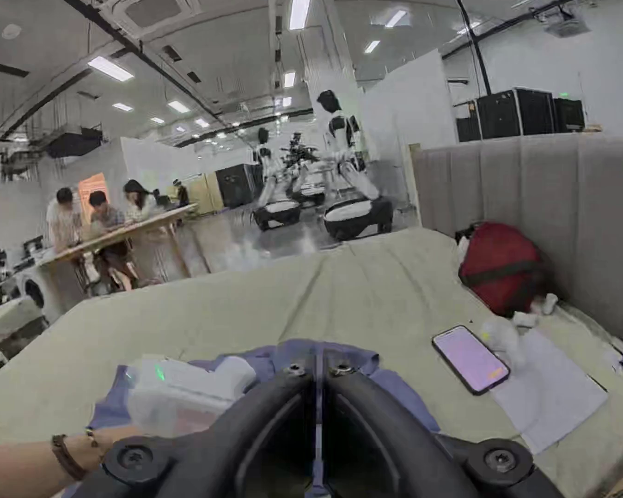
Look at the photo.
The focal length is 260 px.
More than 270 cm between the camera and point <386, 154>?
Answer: yes
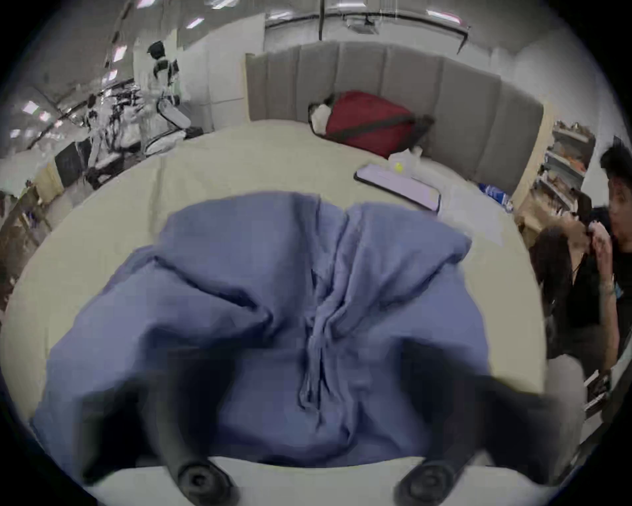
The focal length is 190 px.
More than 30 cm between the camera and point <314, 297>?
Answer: no
